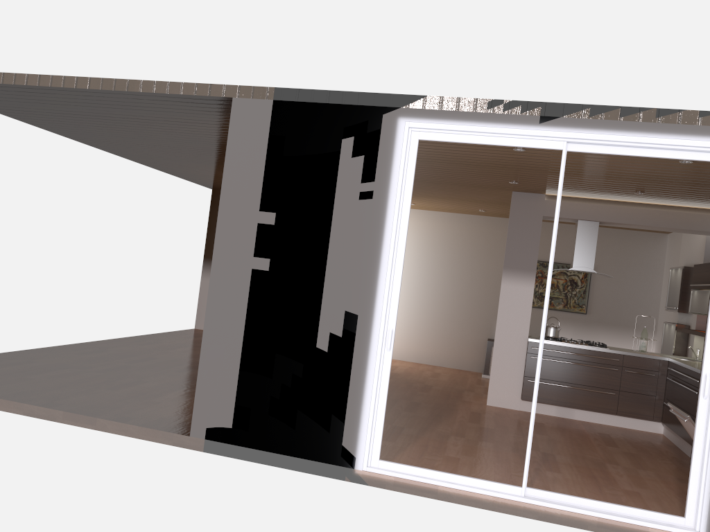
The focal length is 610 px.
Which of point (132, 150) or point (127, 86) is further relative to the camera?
point (132, 150)

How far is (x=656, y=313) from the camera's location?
394 inches

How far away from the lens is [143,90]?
16.6 ft

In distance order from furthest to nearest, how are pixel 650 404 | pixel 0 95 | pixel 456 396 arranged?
pixel 456 396, pixel 650 404, pixel 0 95

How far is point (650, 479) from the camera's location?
5.25 metres

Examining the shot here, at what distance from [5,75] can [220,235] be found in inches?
98.2

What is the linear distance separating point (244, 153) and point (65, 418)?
265 cm

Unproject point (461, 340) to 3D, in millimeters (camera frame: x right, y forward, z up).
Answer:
(1848, 10678, -1294)

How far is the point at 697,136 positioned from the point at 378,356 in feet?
8.68

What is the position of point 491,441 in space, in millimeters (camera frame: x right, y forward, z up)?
(1308, 5872, -1679)

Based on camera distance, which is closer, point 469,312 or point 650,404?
point 650,404

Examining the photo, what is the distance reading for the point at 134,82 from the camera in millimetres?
5074

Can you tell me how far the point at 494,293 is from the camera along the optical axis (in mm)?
10589

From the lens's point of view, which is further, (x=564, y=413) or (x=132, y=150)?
(x=132, y=150)

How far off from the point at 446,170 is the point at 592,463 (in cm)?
333

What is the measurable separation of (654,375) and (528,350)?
1.44 metres

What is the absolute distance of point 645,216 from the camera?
24.2 feet

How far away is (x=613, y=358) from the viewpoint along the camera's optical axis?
24.0 ft

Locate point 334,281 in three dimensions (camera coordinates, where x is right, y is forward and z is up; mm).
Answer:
(-154, 4625, -117)

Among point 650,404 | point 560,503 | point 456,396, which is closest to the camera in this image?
point 560,503

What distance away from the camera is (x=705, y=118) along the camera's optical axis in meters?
4.10

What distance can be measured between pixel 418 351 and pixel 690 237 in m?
4.66

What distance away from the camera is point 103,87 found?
5.14m
